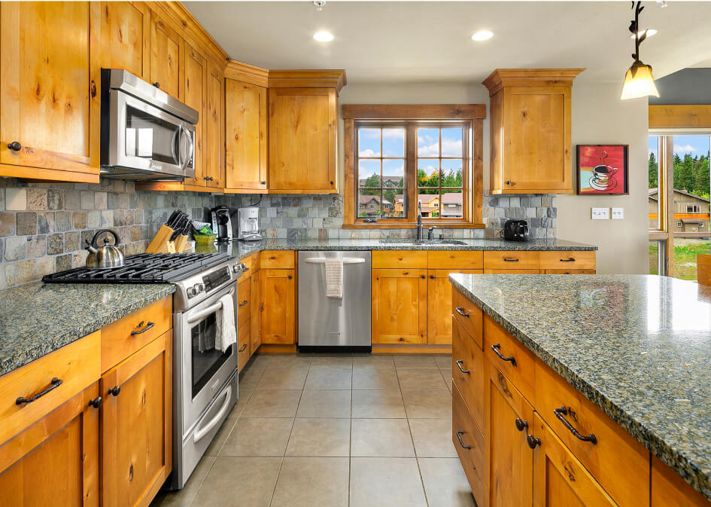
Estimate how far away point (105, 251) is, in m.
2.039
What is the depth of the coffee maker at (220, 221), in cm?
373.8
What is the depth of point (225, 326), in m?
2.154
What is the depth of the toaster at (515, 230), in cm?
386.1
